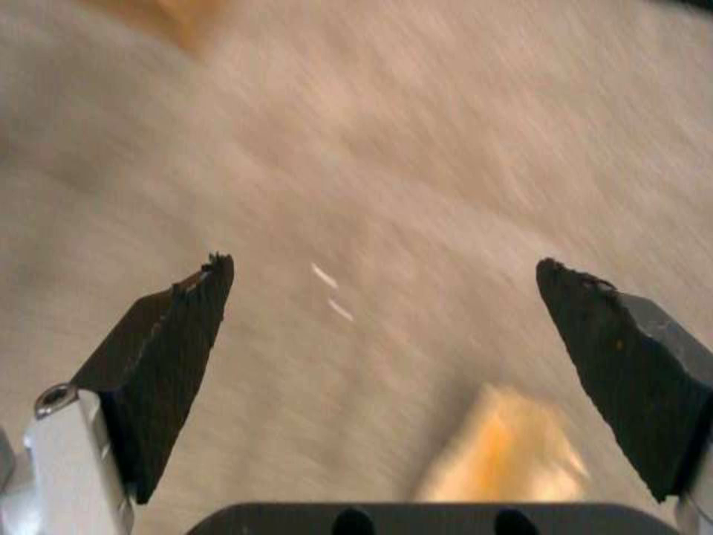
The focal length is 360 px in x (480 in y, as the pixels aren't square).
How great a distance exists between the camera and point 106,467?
61 mm

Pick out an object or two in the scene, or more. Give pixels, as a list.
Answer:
- wrapper (509, 453)

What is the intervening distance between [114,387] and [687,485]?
0.114 m

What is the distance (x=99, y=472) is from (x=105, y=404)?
1.1 cm

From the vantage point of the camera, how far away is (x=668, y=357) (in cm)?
7.5

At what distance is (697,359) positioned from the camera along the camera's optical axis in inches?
2.95

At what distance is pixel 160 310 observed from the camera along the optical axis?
3.39 inches

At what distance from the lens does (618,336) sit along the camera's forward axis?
0.287ft

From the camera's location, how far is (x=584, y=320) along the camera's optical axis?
0.325 ft

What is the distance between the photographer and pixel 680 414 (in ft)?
0.237

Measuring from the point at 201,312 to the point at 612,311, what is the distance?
0.349 feet

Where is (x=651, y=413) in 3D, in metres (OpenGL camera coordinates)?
(0.064, -0.024, -0.079)

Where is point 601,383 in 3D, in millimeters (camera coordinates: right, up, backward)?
(63, -22, -93)

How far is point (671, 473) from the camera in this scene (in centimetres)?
7.4
